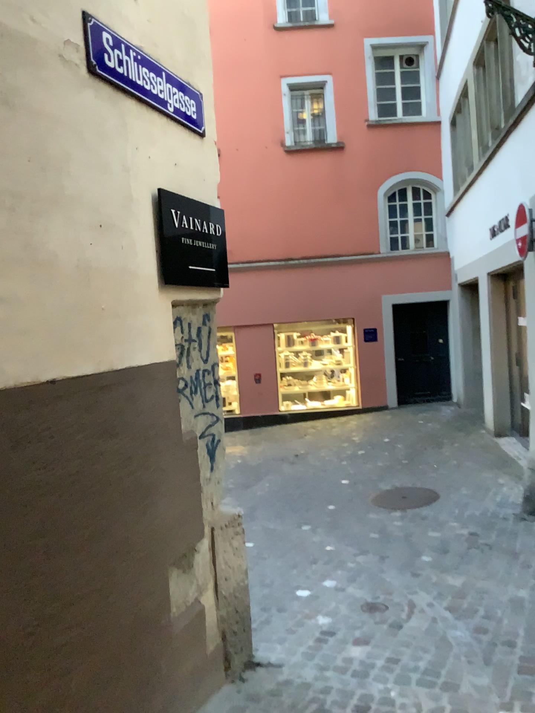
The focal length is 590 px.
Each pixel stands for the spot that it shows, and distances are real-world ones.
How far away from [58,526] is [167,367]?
2.81 feet

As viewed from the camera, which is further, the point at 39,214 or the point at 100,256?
the point at 100,256

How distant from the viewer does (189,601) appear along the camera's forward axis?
263 cm

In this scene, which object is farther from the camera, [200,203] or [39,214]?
[200,203]

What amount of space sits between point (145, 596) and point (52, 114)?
5.76 ft

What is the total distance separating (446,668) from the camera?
2988 mm

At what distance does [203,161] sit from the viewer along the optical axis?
2.90 m

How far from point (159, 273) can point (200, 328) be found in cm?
46

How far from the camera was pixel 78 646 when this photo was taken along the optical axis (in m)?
1.91

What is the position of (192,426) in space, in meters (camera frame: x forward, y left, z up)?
(2.73, 0.34, -0.36)

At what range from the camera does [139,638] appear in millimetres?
2223

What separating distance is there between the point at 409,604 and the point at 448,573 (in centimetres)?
58

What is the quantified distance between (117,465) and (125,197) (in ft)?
3.34

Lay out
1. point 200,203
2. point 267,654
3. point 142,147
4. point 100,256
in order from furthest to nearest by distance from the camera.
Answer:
point 267,654 > point 200,203 > point 142,147 > point 100,256

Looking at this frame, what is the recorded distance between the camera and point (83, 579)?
1.95m

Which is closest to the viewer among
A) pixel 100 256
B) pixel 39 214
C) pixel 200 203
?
pixel 39 214

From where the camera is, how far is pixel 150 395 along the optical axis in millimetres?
2408

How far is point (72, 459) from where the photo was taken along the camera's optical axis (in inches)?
75.7

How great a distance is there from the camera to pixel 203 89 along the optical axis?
2965 mm

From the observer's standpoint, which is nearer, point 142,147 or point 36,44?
point 36,44

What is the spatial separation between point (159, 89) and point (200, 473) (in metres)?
1.69

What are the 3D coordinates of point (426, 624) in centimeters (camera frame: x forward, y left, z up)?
(350, -94, -162)

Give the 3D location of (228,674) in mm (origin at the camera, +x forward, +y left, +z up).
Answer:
(2969, 189, -1628)
